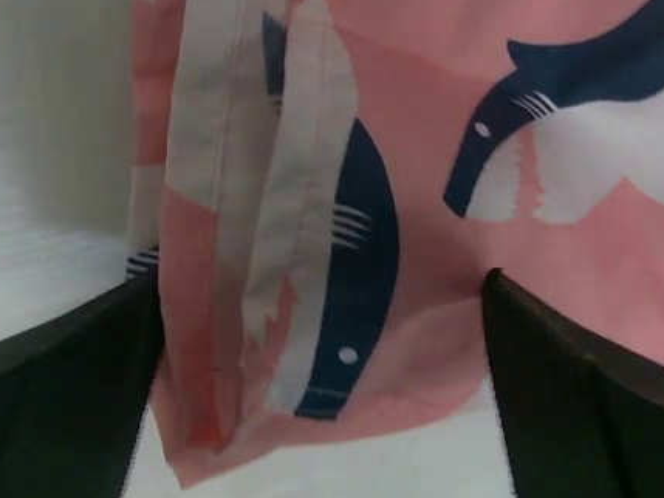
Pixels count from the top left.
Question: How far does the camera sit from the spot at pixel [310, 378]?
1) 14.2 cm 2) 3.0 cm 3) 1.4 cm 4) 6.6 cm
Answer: 1

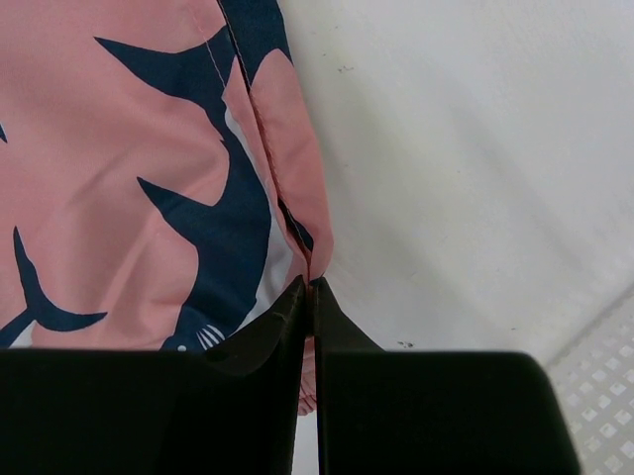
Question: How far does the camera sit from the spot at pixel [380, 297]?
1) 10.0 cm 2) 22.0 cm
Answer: 2

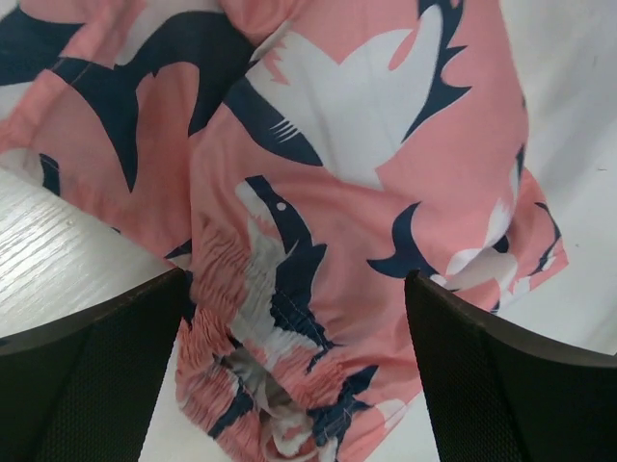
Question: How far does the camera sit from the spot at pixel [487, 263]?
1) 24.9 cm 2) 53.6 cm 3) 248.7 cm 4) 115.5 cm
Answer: 1

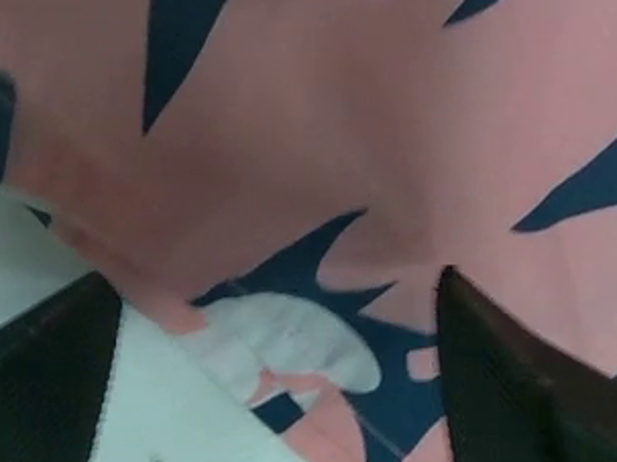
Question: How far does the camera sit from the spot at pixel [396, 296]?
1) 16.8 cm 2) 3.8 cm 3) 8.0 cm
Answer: 1

